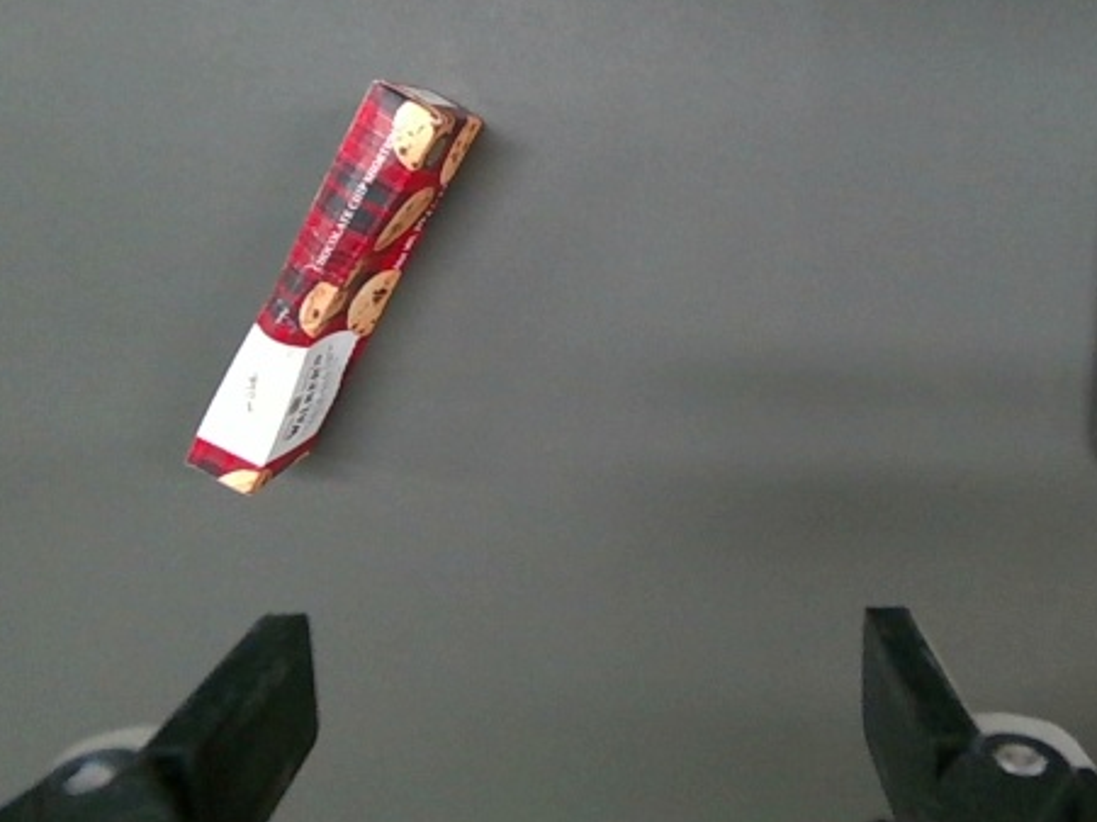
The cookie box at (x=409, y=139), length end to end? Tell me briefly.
Approximately 23 centimetres.
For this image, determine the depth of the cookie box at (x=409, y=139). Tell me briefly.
Roughly 44 centimetres.
